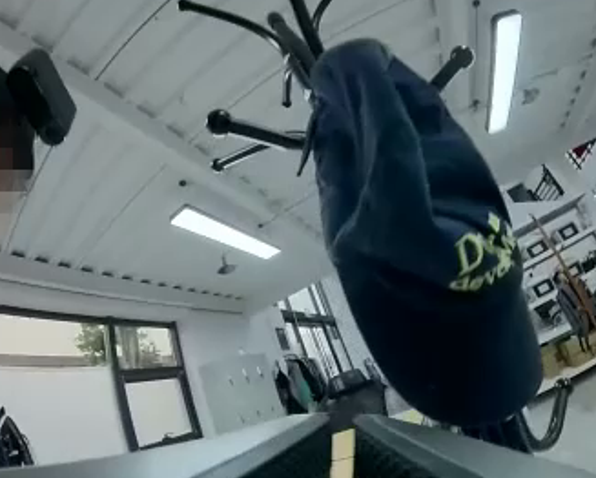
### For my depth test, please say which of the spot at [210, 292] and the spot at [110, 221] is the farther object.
The spot at [210, 292].

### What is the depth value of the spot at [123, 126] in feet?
4.6 ft.

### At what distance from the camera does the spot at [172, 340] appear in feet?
11.2 ft.

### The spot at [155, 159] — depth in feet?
6.1 ft.

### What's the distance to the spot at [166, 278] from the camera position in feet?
10.4 ft.

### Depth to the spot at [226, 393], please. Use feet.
9.4 ft.

